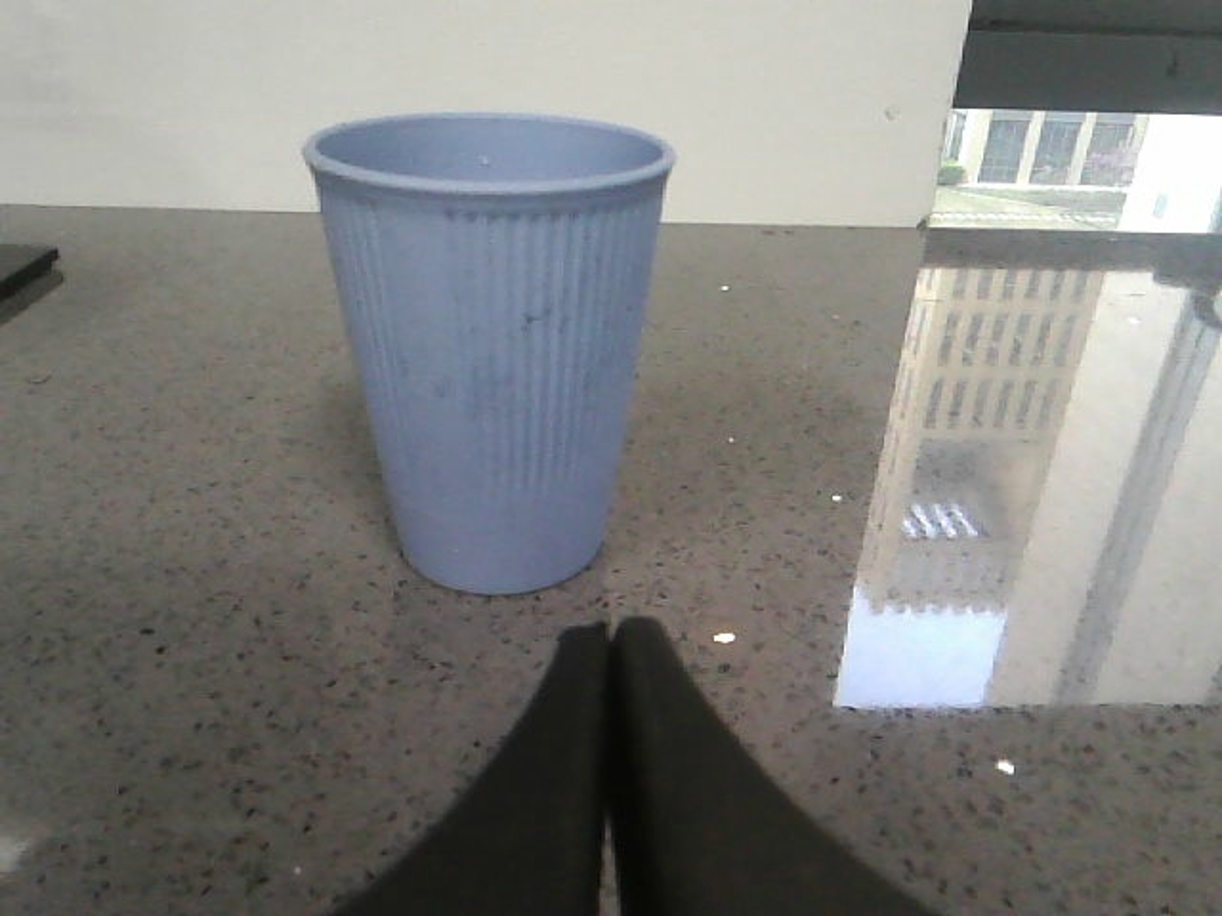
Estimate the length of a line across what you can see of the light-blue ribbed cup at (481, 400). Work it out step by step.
Physical span: about 12.5 cm
Opposite edges: (477, 592), (489, 115)
Span in pixels = sqrt((489 - 477)^2 + (592 - 115)^2) = 477 px
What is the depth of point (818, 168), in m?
0.551
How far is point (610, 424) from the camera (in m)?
0.226
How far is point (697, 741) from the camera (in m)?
0.085
